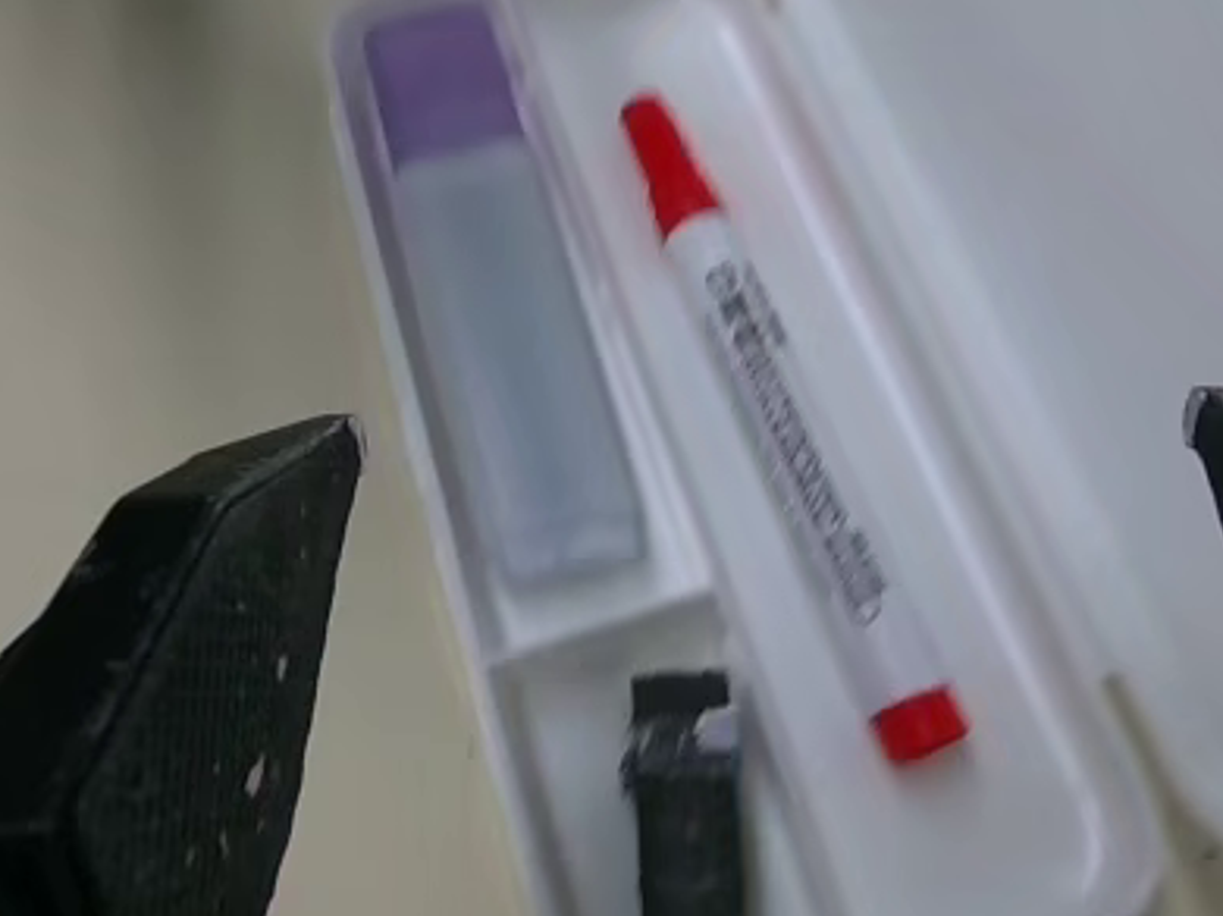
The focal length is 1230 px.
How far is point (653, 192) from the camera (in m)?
0.233
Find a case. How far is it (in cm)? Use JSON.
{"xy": [1095, 111], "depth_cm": 19.2}
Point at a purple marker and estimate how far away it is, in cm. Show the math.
Position in the image: (515, 378)
Edge pixels: (415, 310), (572, 277)
Size in the image = √((572 - 415)² + (310 - 277)²) = 160 px
Actual size ≈ 2.9 cm
Distance from the camera = focal length × actual size / size in the image = 1230 × 2.9 / 160 = 22.3 cm
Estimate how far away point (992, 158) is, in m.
0.210
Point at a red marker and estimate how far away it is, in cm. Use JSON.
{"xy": [892, 666], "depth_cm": 19.4}
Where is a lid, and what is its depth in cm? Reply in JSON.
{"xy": [1164, 101], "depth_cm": 18.1}
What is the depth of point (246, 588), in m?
0.078
